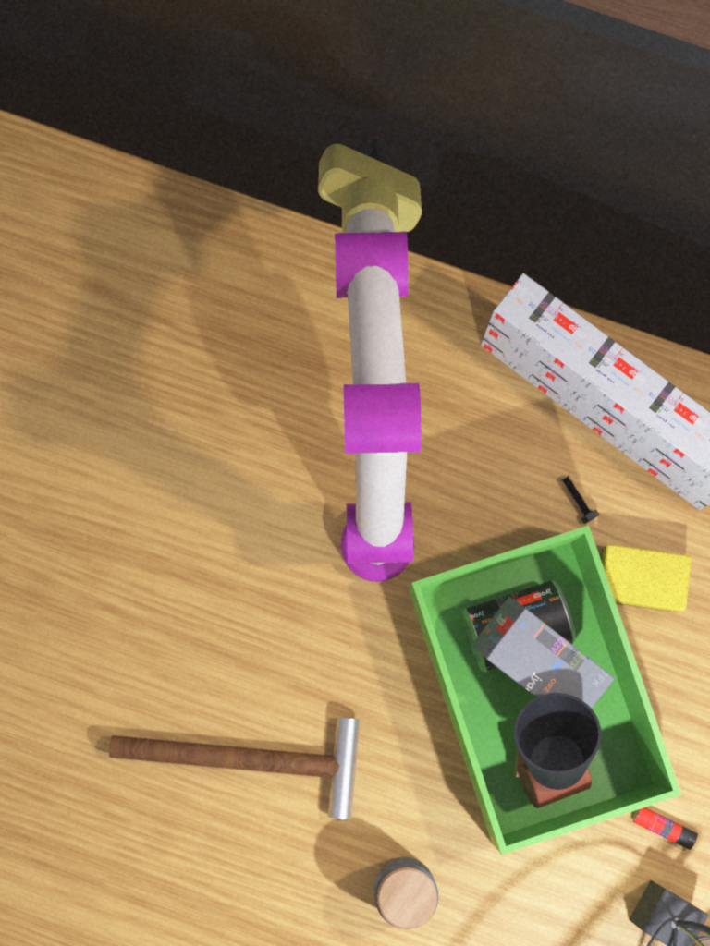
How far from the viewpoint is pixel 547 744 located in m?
1.788

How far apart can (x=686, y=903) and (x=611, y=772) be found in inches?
6.79

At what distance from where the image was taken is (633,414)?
1.745 meters

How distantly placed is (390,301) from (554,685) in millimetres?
474

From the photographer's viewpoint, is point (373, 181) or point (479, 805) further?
point (479, 805)

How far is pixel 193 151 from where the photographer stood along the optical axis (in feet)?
7.350

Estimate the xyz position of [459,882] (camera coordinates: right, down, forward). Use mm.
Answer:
(117, 457, 1859)

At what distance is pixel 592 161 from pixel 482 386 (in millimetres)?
306

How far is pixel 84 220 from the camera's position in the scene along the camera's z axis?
195.7 centimetres

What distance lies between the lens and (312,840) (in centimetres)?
186.4

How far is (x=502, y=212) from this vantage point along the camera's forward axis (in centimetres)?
202.8

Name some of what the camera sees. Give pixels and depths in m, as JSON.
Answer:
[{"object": "bolt", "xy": [581, 502], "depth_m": 1.901}, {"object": "sponge", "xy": [647, 577], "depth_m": 1.865}]

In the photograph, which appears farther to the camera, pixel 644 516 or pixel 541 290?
pixel 644 516

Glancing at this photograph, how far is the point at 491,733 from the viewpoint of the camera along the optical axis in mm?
1877

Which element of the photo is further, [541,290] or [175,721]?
[175,721]

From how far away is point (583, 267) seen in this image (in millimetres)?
2133

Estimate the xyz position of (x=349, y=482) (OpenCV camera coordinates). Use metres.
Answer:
(-0.006, 0.011, 1.917)

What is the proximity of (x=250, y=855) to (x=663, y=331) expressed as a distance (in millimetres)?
930
